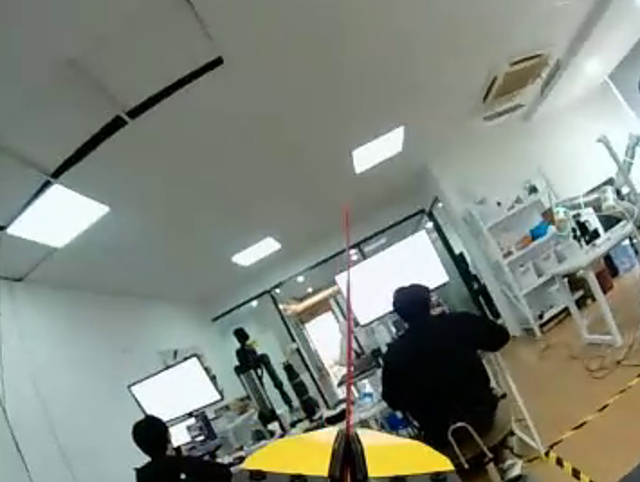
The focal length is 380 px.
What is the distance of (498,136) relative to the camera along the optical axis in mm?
4561

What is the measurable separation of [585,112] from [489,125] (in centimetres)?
173.4

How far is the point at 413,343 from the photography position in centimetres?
157.9

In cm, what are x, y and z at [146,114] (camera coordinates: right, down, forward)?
(-96.7, -70.9, 188.1)

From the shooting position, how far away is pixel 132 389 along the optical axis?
2.28m

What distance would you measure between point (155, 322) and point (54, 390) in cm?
222.4

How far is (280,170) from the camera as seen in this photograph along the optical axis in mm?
3301

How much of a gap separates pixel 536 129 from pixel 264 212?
149.39 inches

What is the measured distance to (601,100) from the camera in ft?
14.12

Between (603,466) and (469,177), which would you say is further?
(469,177)

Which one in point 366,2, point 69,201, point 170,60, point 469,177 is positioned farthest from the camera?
point 469,177

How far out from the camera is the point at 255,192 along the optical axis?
11.357ft

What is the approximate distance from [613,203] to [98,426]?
424.5 centimetres

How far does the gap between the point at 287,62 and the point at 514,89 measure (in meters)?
2.90

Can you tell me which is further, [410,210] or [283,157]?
[410,210]

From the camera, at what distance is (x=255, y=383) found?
3872mm

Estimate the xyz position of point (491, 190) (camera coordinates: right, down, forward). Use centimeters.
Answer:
(216.7, -67.1, 447.3)

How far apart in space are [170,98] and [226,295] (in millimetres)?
4589

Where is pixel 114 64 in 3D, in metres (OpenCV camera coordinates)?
(-0.960, -0.826, 1.439)

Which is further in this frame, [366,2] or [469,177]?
[469,177]

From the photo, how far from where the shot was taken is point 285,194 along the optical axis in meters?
3.82

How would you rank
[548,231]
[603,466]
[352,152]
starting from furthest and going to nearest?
[548,231] → [352,152] → [603,466]

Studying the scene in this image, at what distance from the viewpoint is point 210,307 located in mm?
6112
